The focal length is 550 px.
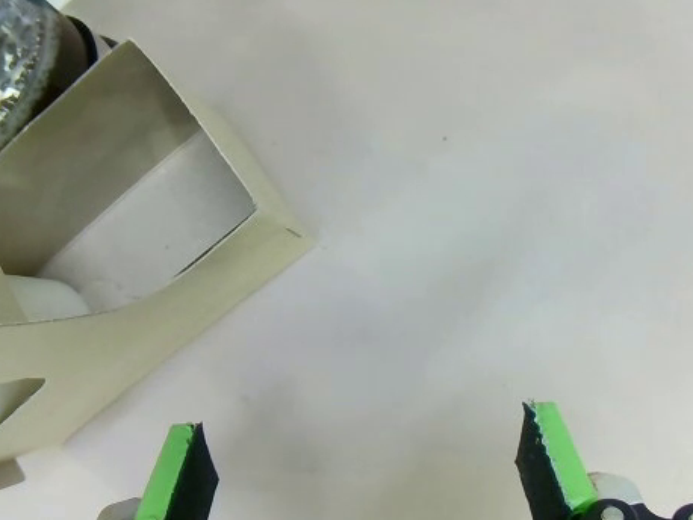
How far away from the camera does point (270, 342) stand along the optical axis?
247mm

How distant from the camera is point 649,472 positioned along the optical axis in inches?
8.33

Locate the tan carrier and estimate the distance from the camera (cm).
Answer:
(100,260), 26.7 cm

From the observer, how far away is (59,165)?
0.694ft

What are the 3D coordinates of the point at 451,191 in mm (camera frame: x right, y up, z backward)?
(47, 31, -244)

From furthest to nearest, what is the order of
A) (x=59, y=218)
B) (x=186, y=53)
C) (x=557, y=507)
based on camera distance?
1. (x=186, y=53)
2. (x=59, y=218)
3. (x=557, y=507)

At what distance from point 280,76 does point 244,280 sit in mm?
108

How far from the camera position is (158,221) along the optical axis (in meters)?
0.264

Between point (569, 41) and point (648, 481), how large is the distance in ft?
0.707

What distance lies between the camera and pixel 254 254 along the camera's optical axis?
209mm

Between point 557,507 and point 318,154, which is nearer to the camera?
point 557,507

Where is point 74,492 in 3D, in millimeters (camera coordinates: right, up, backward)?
(-148, -124, -253)

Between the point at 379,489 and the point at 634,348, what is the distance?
13.2cm

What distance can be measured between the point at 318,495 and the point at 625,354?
0.153m

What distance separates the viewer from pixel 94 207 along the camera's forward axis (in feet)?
0.851

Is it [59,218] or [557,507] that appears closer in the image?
[557,507]

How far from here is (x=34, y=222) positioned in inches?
9.10

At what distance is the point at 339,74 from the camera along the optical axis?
0.852ft
